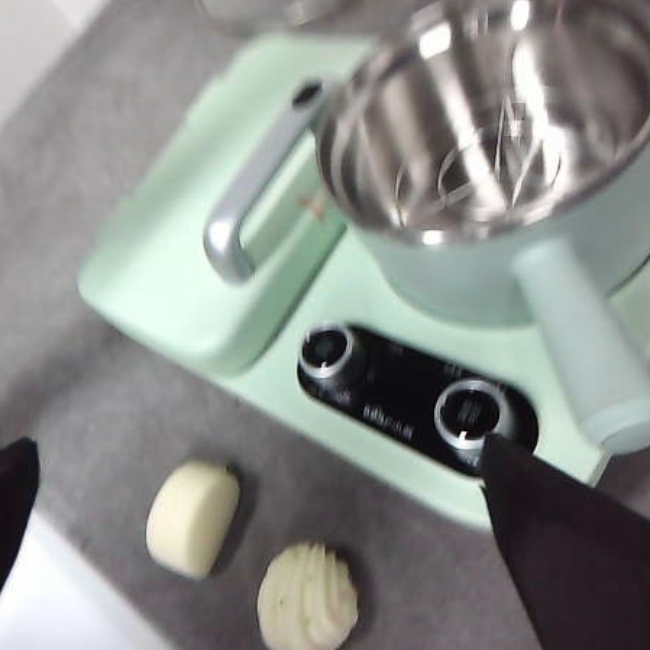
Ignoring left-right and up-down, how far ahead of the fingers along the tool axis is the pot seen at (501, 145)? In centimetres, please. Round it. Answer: Around 22 cm
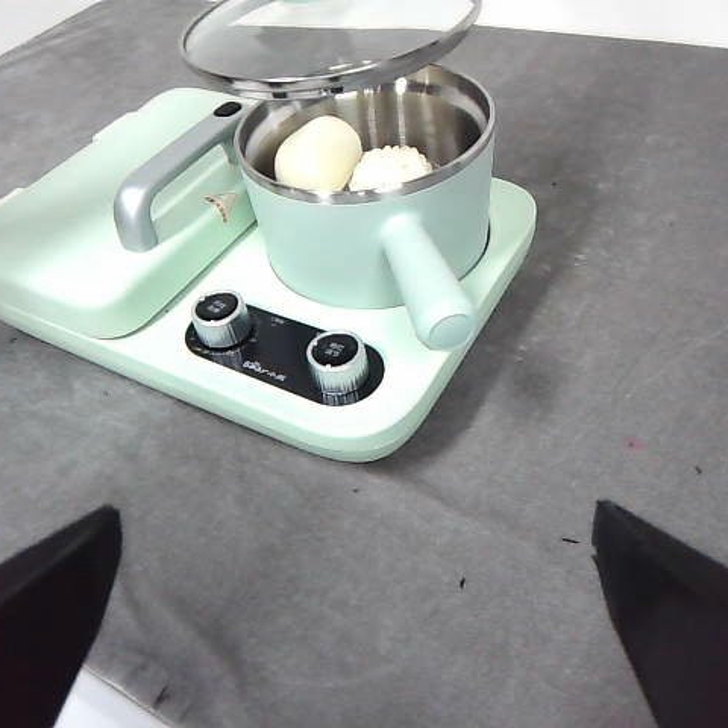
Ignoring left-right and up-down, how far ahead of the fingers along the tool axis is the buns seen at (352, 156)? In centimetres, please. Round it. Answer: Around 35 cm
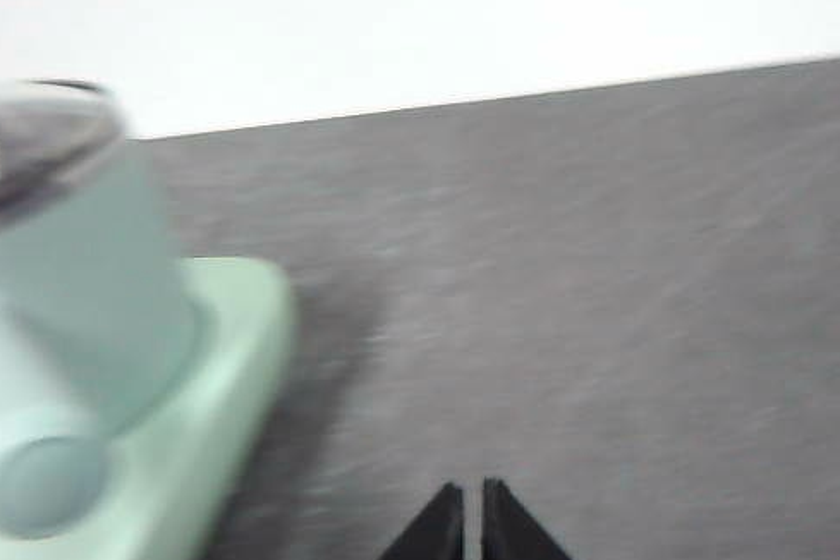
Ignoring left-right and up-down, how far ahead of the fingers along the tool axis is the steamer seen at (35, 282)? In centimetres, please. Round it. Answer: Around 11 cm
